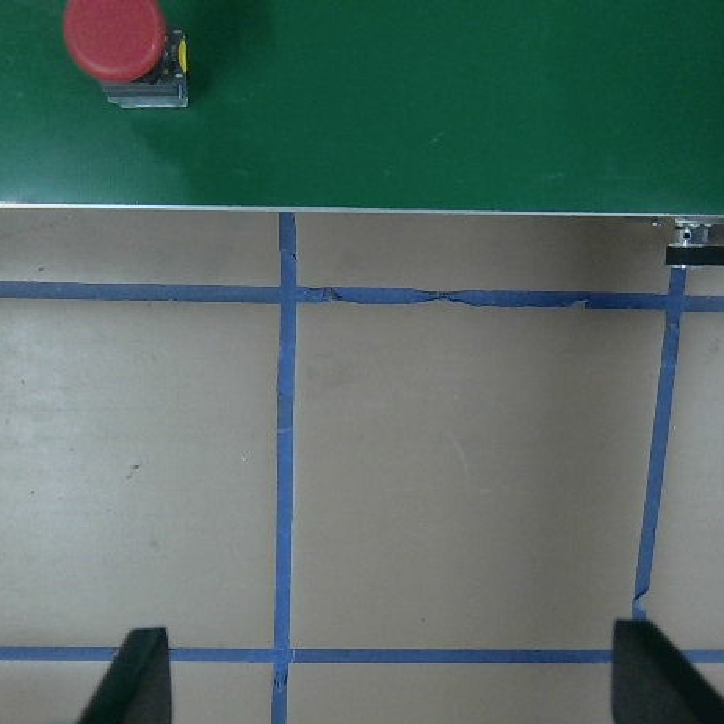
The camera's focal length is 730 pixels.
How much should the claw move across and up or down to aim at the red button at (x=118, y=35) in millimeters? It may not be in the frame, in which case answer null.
left 98; up 179
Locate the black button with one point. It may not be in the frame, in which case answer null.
null
